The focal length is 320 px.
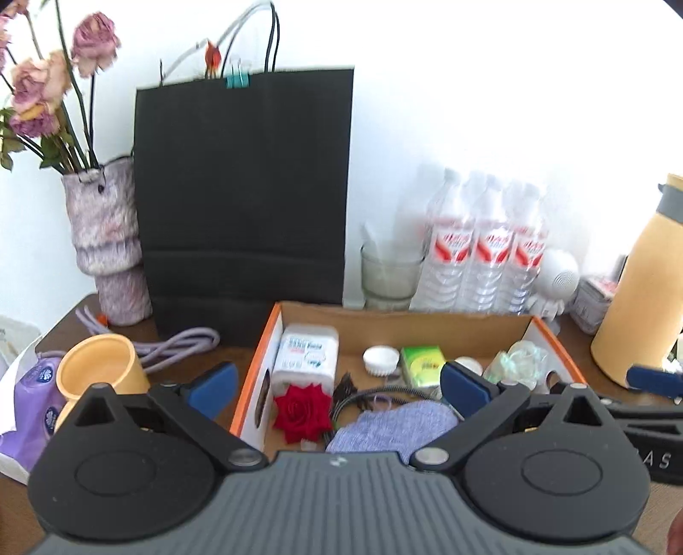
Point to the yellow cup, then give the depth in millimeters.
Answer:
(100, 369), 266 millimeters

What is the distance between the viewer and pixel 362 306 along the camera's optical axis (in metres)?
0.492

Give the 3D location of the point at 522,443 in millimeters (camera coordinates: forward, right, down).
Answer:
(57, 41, 35)

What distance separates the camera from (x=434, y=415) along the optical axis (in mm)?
254

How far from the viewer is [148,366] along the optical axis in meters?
0.339

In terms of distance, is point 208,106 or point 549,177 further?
point 549,177

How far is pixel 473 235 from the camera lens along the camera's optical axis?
40.3cm

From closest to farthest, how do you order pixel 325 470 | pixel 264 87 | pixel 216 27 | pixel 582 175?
pixel 325 470 → pixel 264 87 → pixel 216 27 → pixel 582 175

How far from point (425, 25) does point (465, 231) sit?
0.291 m

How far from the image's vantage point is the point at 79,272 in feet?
1.569

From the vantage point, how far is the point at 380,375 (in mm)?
356

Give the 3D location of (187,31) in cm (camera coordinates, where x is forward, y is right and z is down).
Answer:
(30.2, -21.5, -35.9)

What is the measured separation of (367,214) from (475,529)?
42.7 cm

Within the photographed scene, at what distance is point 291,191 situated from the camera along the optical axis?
0.312 meters

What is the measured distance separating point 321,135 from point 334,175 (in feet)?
0.137

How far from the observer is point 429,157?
397 millimetres

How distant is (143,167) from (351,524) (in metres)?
0.384

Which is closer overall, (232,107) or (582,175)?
(232,107)
